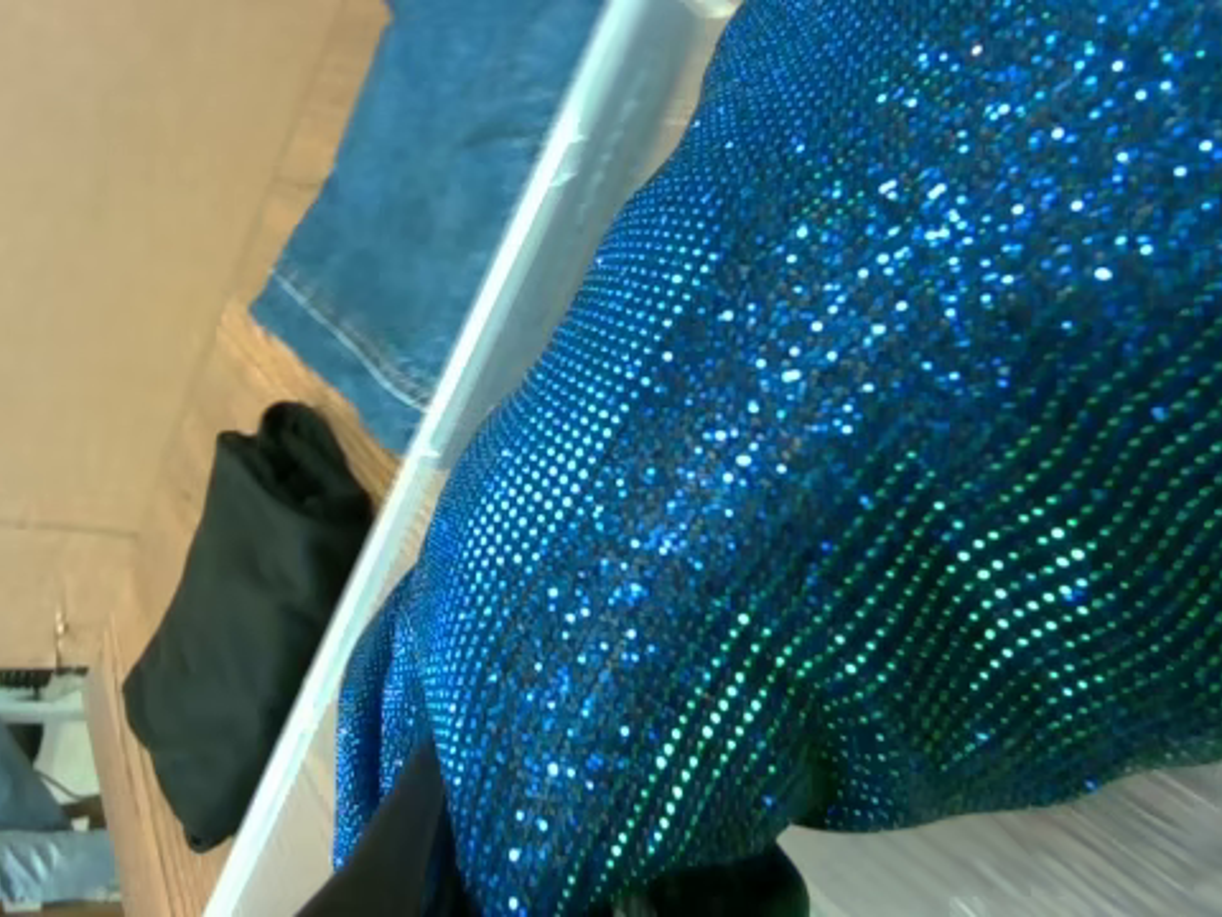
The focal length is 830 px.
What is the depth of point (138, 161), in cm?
66.3
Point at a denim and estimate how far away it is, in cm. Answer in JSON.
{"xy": [365, 301], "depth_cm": 42.2}
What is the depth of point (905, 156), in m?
0.068
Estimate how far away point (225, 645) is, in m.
0.483
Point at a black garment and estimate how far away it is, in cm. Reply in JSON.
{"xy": [212, 689], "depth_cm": 48.6}
